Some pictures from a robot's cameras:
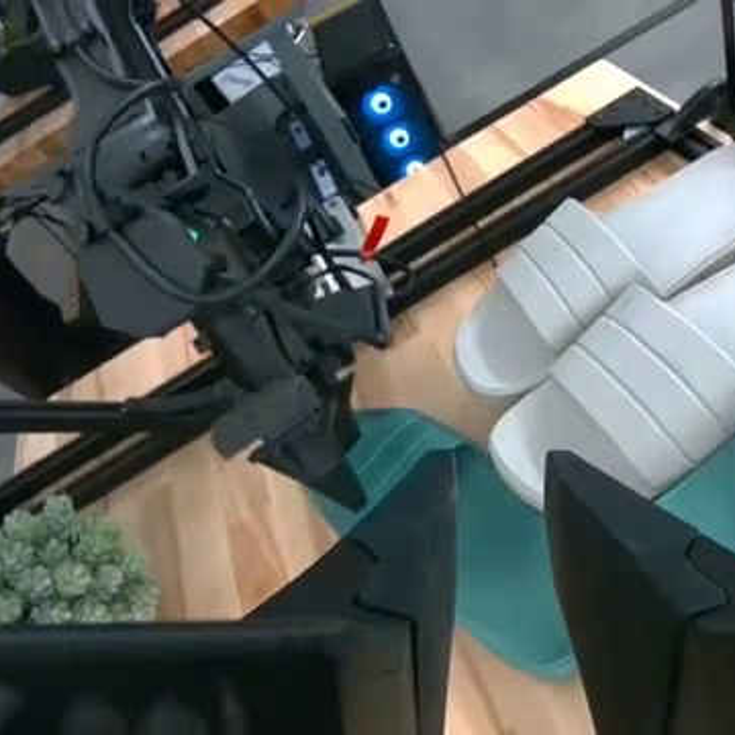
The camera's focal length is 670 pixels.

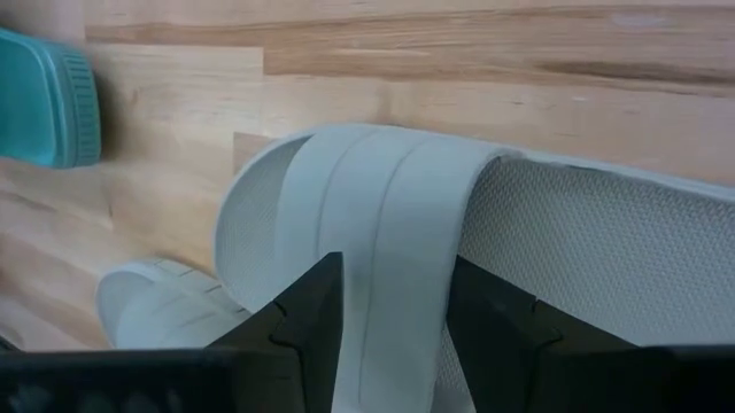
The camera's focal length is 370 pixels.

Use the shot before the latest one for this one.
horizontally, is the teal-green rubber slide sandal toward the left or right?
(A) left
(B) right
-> (B) right
